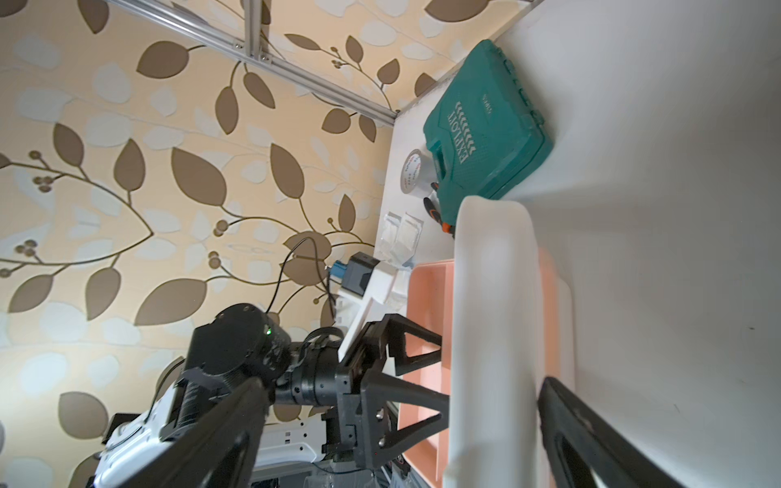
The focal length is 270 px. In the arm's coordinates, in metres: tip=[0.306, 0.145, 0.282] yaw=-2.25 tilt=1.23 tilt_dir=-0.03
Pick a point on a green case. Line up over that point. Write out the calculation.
Green case: at (489, 143)
Where the gripper would land: (686, 376)
Error right in the picture ≈ -0.113 m
Error up in the picture ≈ 0.279 m
Picture right, in the arm's axes = (cos(yaw), sin(yaw)) = (cos(-2.25), sin(-2.25)) = (-0.628, -0.778)
Picture up, in the arm's axes = (-sin(yaw), cos(yaw)) = (0.778, -0.628)
Move = error right * picture right + error up * picture up = -0.113 * (-0.628, -0.778) + 0.279 * (0.778, -0.628) = (0.288, -0.087) m
Target = tip + move = (0.306, 0.145) + (0.288, -0.087) = (0.594, 0.058) m
Length of the move = sqrt(0.288^2 + (-0.087)^2) = 0.301 m
Lined up before moving (within 0.02 m)? 0.301 >= 0.02, so no
